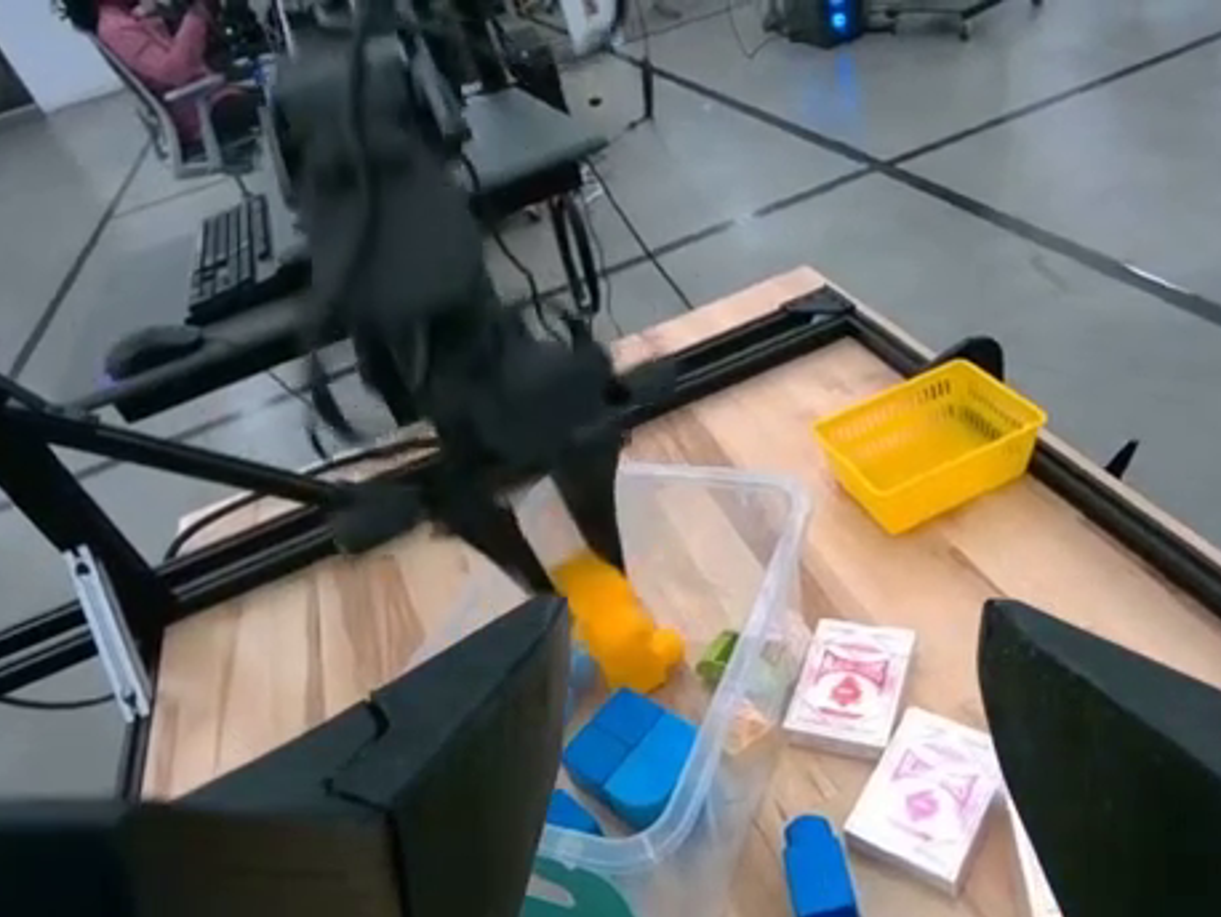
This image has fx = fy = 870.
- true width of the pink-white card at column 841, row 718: 6.5 centimeters
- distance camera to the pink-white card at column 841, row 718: 54.2 centimeters
